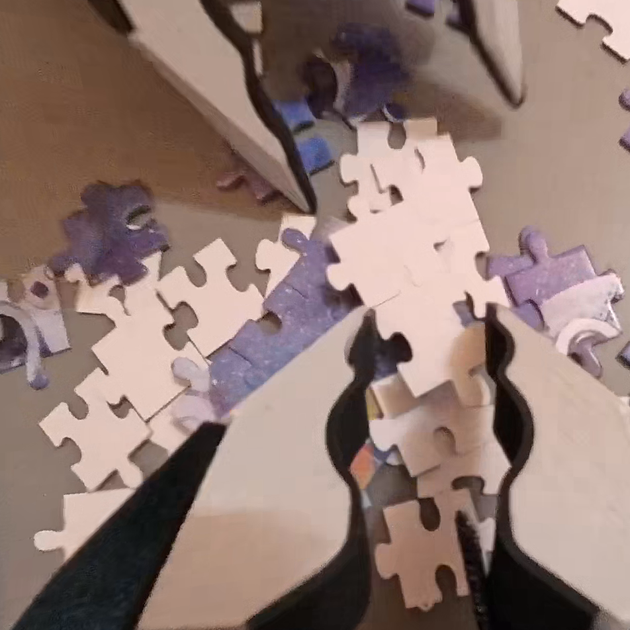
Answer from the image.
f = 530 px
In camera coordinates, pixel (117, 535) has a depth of 8 cm.
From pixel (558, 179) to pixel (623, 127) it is 3 cm.
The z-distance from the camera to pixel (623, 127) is 16 cm.
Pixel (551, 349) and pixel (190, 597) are 8 cm apart.
